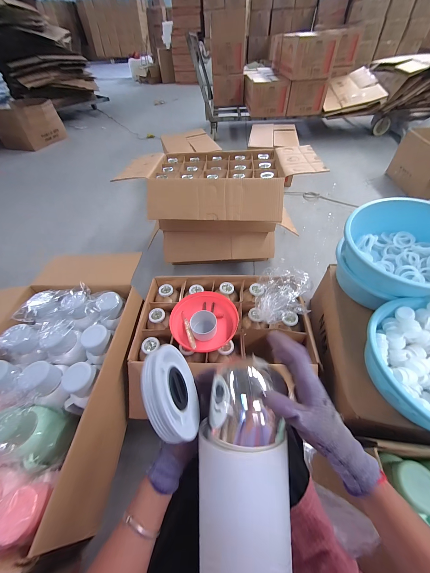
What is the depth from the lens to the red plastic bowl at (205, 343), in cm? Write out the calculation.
Edge pixels: (169, 321), (239, 321)
Physical size across the line of sight ~ 24.5 cm
Apparent size = 239 - 169 = 70 px
Focal length ~ 220 px
Distance from the camera = focal length * physical size / apparent size = 220 * 24.5 / 70 = 77.0 cm
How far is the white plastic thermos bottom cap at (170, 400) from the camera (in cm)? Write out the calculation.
Edge pixels: (159, 346), (179, 443)
Physical size across the line of sight ~ 14.5 cm
Apparent size = sqrt((179 - 159)**2 + (443 - 346)**2) = 99 px
Distance from the camera = focal length * physical size / apparent size = 220 * 14.5 / 99 = 32.2 cm
